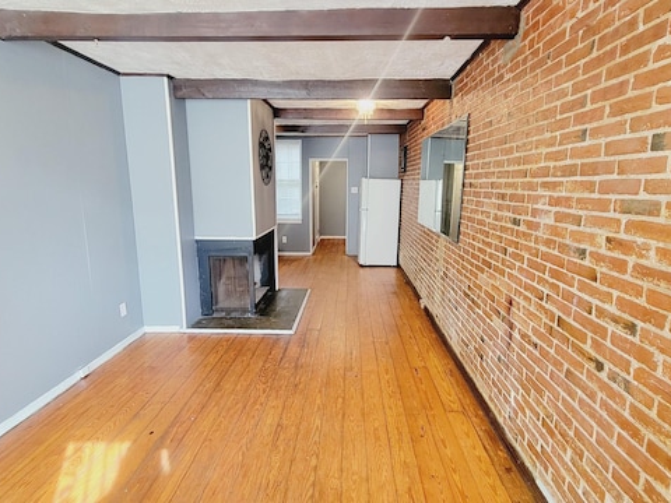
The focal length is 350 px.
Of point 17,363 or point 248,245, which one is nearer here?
point 17,363

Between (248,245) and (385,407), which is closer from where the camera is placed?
(385,407)

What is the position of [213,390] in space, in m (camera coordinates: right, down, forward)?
(-0.91, 1.04, 2.58)

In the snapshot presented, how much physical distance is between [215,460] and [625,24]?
8.81 ft

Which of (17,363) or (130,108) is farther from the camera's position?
(130,108)

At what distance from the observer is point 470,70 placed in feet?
9.27

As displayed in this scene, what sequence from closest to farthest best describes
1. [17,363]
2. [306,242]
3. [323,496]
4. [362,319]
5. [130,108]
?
1. [323,496]
2. [17,363]
3. [130,108]
4. [362,319]
5. [306,242]

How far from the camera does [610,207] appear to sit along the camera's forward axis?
4.15 ft

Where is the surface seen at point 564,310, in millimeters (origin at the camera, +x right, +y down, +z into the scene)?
(1022, 266, 1540)

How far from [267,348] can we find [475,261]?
6.54ft

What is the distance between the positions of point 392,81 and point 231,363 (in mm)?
3037

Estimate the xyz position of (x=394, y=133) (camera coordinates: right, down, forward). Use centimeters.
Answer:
(110, -219, 640)

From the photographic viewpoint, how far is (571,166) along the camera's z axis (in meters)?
1.50

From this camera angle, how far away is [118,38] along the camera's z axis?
7.02 feet

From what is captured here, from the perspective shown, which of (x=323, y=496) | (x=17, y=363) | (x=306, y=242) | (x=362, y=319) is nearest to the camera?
(x=323, y=496)

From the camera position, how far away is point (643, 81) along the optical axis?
1.13m

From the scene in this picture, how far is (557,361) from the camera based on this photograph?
159cm

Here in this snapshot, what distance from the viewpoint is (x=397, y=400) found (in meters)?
2.47

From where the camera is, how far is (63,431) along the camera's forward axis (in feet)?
7.06

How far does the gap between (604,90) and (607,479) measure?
1450mm

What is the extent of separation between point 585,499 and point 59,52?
400 centimetres

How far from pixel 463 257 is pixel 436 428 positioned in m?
1.36

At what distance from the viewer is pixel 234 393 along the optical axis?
254 centimetres
